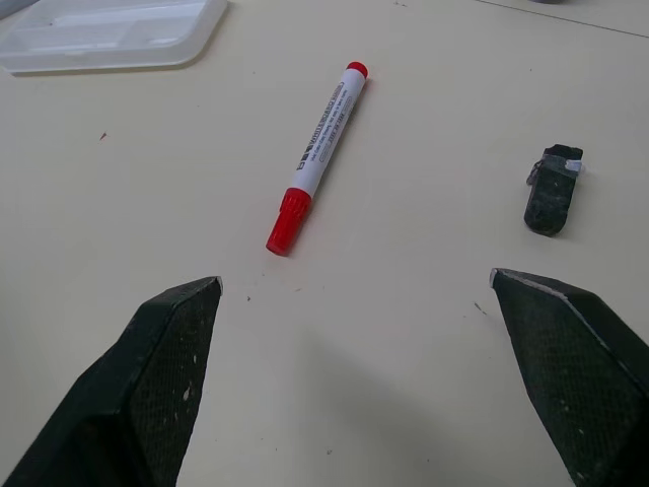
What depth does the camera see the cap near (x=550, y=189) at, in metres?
0.165m
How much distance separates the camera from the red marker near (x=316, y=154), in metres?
0.202m
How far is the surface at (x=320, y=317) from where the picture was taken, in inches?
6.6in
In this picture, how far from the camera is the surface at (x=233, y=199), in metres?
0.214m
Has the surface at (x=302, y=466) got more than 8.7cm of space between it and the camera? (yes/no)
yes
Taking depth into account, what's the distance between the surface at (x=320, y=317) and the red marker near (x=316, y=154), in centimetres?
8.3cm
